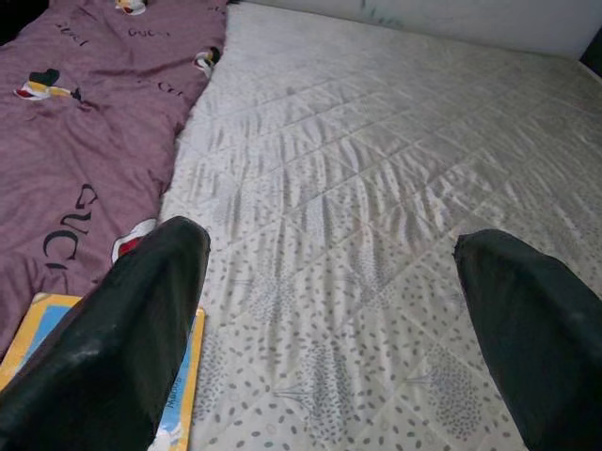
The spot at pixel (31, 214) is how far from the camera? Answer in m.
0.491 meters
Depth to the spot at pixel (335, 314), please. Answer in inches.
19.1 inches
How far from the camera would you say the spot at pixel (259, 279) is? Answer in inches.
19.7 inches
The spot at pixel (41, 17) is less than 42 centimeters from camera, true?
no
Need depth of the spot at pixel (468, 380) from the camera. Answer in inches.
17.9 inches
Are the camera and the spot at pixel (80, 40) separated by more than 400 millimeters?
yes
